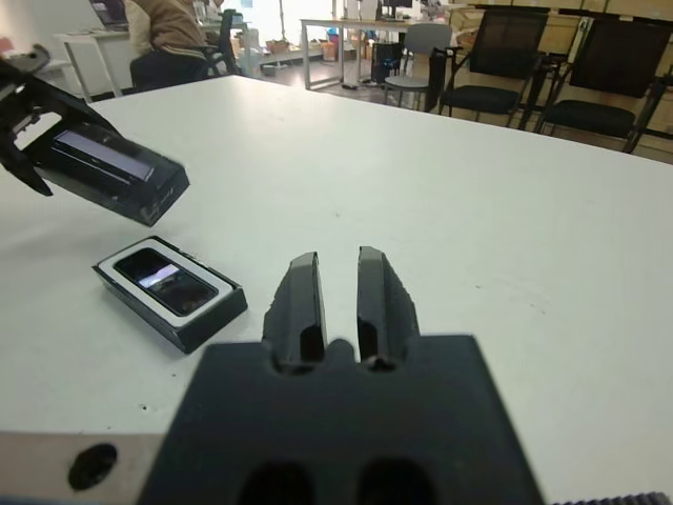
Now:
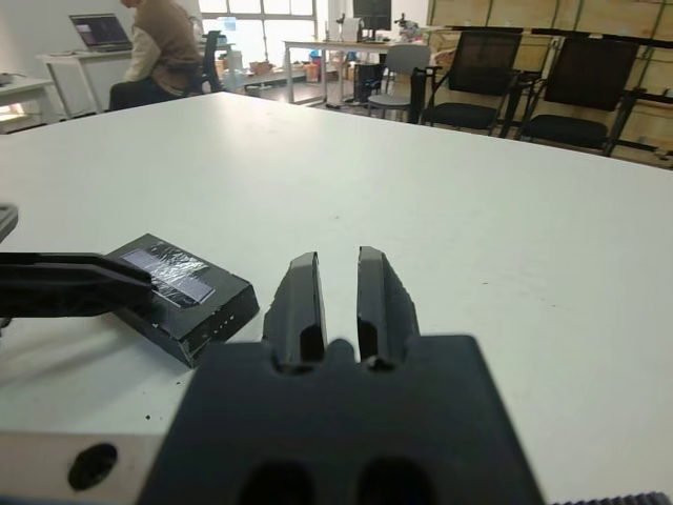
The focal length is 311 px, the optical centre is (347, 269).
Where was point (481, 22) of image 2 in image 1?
[505, 1]
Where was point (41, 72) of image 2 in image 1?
[59, 51]
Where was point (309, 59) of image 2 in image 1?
[327, 37]
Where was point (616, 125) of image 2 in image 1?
[644, 113]
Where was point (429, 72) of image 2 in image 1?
[449, 52]
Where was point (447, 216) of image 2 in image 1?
[451, 213]
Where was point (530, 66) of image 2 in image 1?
[556, 48]
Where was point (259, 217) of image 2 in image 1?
[262, 210]
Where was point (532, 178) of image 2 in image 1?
[544, 174]
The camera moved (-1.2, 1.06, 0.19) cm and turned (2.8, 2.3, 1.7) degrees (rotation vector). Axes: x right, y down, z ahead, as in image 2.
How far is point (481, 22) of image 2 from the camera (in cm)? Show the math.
In image 1: (505, 1)
Lens distortion: small
Without the rotation = (505, 1) rotated by (-2.8, -2.3, -1.7) degrees = (477, 27)
Shift in y = 27 - 22 = 5 px, too small to triangulate
Depth by eye: about 236.3 cm
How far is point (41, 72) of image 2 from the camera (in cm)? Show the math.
In image 1: (59, 51)
Lens distortion: too large to triangulate
Depth by eye: about 256.6 cm
